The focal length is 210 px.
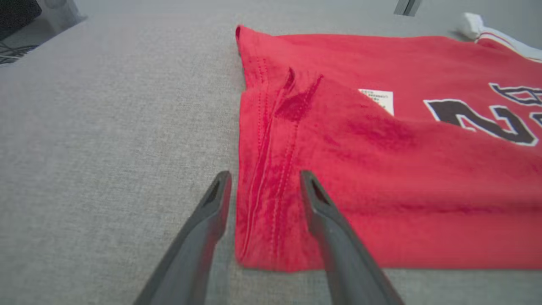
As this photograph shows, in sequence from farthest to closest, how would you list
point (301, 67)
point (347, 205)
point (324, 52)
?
1. point (324, 52)
2. point (301, 67)
3. point (347, 205)

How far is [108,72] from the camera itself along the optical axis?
18.1 centimetres

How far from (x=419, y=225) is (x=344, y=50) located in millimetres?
171

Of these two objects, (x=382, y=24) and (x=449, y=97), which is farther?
(x=382, y=24)

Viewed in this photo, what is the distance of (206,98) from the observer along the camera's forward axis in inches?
6.25

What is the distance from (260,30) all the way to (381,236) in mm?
238

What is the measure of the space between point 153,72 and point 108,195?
11.6 cm

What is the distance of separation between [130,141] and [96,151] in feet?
0.071

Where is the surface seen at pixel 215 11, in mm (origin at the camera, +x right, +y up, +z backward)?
(-77, 204, -280)

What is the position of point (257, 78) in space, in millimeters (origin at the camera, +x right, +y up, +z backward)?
(-11, 63, -160)

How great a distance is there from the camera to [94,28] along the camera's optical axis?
0.254 meters

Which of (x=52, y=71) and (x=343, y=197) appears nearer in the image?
(x=343, y=197)

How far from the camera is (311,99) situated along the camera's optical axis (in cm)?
14.5

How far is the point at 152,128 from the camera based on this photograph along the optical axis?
0.142 metres

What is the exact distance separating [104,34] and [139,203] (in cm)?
24.7

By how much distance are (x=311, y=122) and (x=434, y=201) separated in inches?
3.37

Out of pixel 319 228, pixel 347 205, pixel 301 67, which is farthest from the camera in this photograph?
pixel 301 67

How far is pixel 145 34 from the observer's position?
0.229 m

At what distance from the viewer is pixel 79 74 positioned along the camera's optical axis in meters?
0.181

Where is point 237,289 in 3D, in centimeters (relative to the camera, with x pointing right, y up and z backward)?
(-1.6, -6.1, -9.7)

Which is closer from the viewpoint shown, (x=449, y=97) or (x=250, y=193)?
(x=250, y=193)

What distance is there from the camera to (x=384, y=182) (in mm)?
121

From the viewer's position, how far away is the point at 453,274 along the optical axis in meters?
0.103
